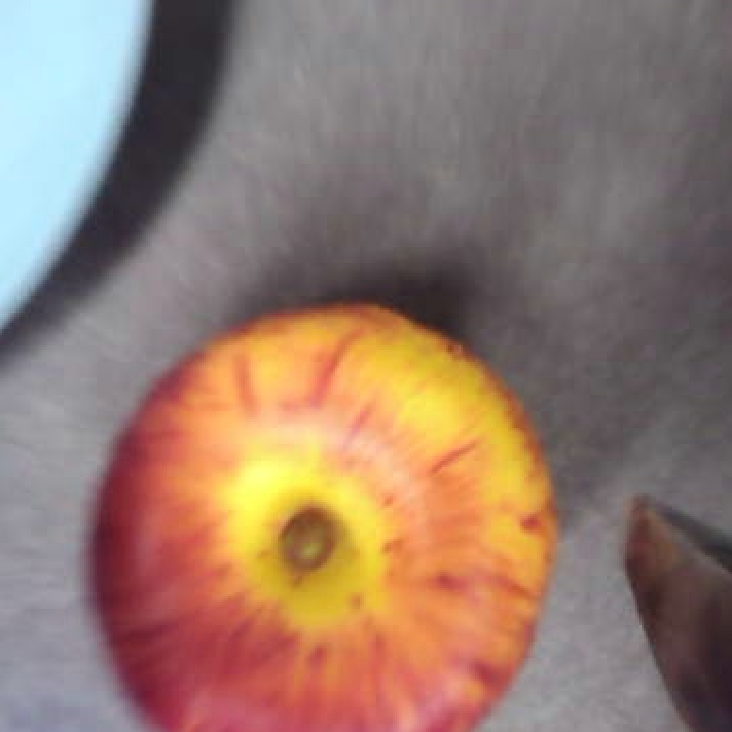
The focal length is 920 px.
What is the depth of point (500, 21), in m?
0.182
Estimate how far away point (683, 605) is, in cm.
10.5
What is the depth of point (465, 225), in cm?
18.4
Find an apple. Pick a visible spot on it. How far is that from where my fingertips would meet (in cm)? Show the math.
Where the fingertips would meet: pixel (309, 521), depth ≈ 13.4 cm
Apple: pixel (323, 535), depth ≈ 12.7 cm
Forward = object depth - fingertip depth = 12.7 - 13.4 = -0.7 cm
Right of the fingertips ≈ 0.2 cm
Down from the fingertips ≈ 0.1 cm
Total distance = √(forward² + right² + down²) = √((-0.7)² + 0.2² + 0.1²) = 0.7 cm
